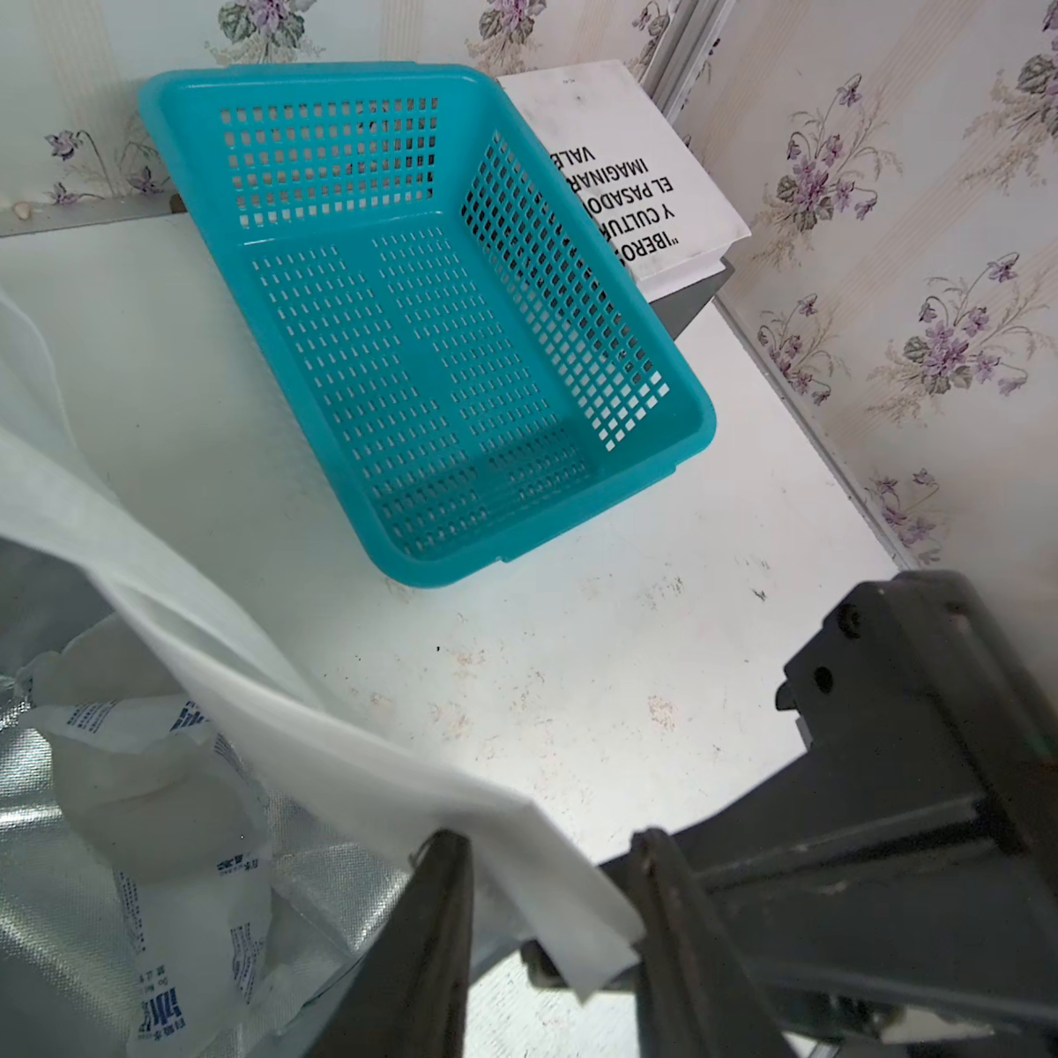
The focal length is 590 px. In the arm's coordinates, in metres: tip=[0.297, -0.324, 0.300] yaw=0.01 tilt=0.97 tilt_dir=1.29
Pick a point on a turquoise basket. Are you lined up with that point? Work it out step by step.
Turquoise basket: at (496, 394)
Going straight down, the gripper lands at: (554, 856)
Offset right in the image: about 0.068 m, after correcting for the viewing angle (in raw pixels, the point is left of the landing spot)
Offset up in the image: about 0.302 m
Image right, in the arm's axes = (cos(yaw), sin(yaw)) = (cos(0.01), sin(0.01)) = (1.000, 0.010)
Image up, in the arm's axes = (-sin(yaw), cos(yaw)) = (-0.010, 1.000)
Move = offset right * image right + offset up * image up = 0.068 * (1.000, 0.010) + 0.302 * (-0.010, 1.000) = (0.065, 0.303) m
Goal = tip + move = (0.297, -0.324) + (0.065, 0.303) = (0.362, -0.021) m
Distance to move = sqrt(0.065^2 + 0.303^2) = 0.310 m
Lined up (within 0.02 m)? 0.310 >= 0.02, so no
